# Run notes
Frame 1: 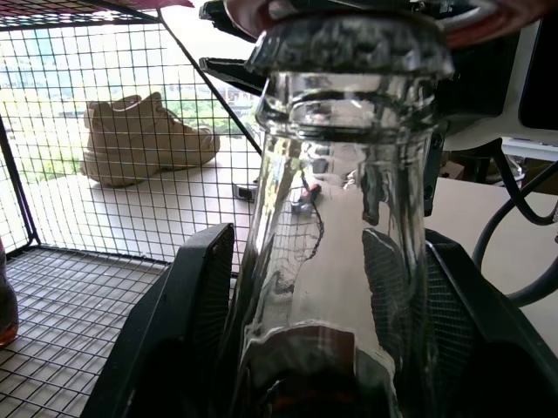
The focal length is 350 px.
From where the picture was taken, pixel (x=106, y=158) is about 48.6cm away.
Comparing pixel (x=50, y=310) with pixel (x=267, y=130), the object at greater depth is pixel (x=50, y=310).
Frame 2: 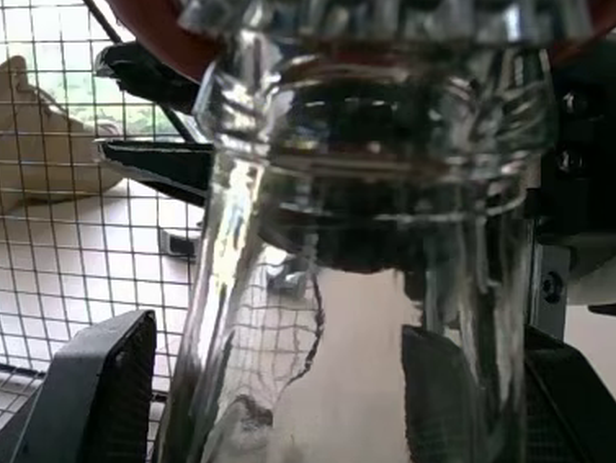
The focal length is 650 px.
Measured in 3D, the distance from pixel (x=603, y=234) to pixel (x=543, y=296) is 1.7cm.
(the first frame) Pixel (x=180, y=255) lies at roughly 7.5cm from the camera.
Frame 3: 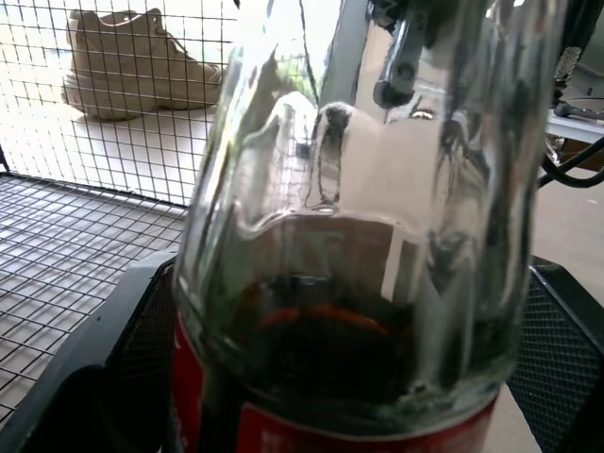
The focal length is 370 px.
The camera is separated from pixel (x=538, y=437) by 6.3cm.
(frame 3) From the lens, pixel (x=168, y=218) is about 28.0cm away.
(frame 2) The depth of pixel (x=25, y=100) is 52.5cm.
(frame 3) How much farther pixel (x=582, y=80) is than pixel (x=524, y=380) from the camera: 11.4cm.
